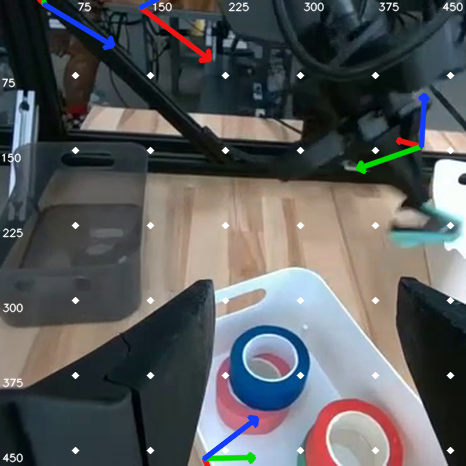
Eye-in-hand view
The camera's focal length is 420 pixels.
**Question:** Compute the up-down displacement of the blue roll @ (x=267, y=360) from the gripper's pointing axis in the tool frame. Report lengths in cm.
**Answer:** down 15.4 centimetres

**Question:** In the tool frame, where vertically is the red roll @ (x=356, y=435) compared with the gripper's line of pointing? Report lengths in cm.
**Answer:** down 17.3 centimetres

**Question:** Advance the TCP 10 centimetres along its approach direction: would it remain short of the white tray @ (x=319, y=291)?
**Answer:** yes

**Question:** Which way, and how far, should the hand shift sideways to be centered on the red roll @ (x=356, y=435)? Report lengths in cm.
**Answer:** right 4.5 centimetres

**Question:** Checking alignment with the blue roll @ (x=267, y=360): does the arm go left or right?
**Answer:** left

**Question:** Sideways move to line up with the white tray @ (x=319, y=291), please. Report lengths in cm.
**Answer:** right 2.6 centimetres

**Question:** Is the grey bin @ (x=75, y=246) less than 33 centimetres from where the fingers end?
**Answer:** no

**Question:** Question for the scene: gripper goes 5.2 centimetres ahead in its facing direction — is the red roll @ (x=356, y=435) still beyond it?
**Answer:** yes

